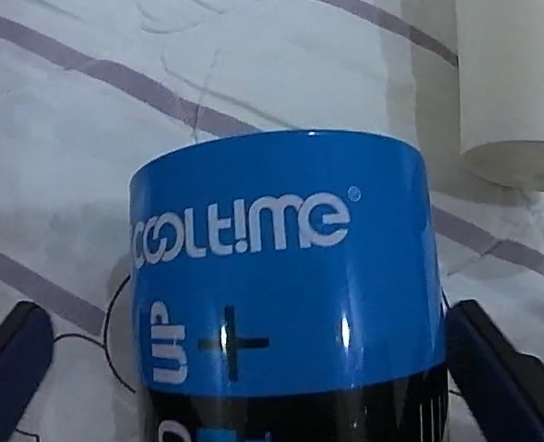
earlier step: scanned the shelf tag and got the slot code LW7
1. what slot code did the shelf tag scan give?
the slot code was LW7.
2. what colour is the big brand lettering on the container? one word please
white
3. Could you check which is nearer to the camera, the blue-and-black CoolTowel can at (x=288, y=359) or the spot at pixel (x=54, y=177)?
blue-and-black CoolTowel can at (x=288, y=359)
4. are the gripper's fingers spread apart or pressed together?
they're spread apart.
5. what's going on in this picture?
a blue and black container marked cooltime is on a pale striped cloth between two dark gripper fingers, with a plain white cylindrical thing partly in view at the top right.
